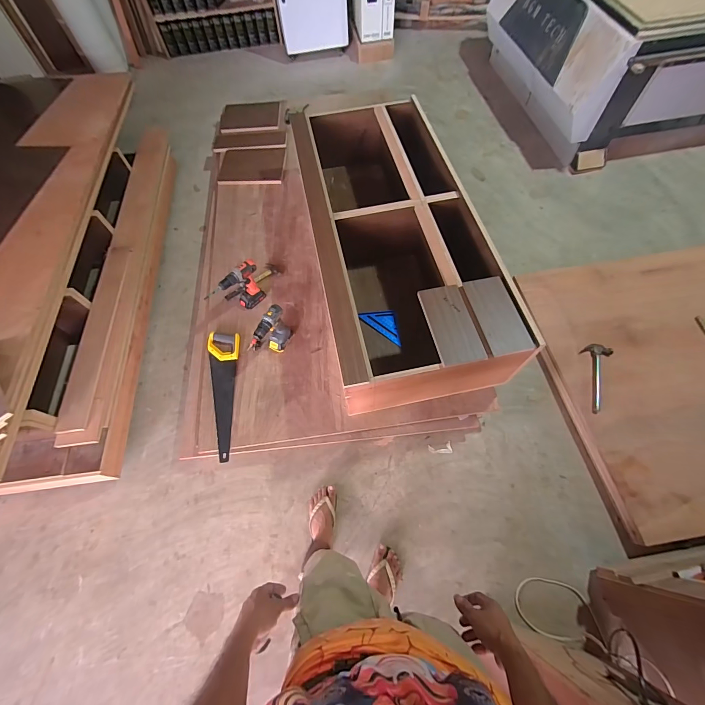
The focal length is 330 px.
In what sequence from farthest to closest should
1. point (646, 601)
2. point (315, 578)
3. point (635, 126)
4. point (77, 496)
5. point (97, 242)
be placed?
1. point (635, 126)
2. point (97, 242)
3. point (77, 496)
4. point (646, 601)
5. point (315, 578)

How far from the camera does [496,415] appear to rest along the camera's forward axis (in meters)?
1.466

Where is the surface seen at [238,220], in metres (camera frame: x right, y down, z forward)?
(-0.626, -0.723, 1.836)

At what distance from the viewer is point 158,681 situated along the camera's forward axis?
110.1 cm

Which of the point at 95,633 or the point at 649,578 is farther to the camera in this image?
the point at 95,633

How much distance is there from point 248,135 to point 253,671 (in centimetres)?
253.6

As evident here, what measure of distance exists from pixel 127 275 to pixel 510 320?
167.9 centimetres

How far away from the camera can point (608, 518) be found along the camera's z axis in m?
1.267

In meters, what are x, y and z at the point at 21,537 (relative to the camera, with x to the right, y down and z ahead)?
(-1.288, 0.720, 1.303)

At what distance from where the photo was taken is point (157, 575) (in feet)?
4.102

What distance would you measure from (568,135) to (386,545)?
2.434 m

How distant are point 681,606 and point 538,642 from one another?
437mm

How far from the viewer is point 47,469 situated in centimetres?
125.9

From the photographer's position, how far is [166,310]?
178.3cm

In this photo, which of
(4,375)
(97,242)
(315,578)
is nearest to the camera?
(315,578)

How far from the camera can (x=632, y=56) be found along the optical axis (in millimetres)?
1606

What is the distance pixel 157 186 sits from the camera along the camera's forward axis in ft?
6.245

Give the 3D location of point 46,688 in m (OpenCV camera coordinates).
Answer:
(-0.997, 1.095, 1.092)

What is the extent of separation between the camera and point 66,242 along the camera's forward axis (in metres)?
1.437

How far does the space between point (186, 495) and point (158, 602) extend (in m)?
0.357

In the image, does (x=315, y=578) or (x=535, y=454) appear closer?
(x=315, y=578)

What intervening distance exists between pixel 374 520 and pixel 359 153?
1.864 m
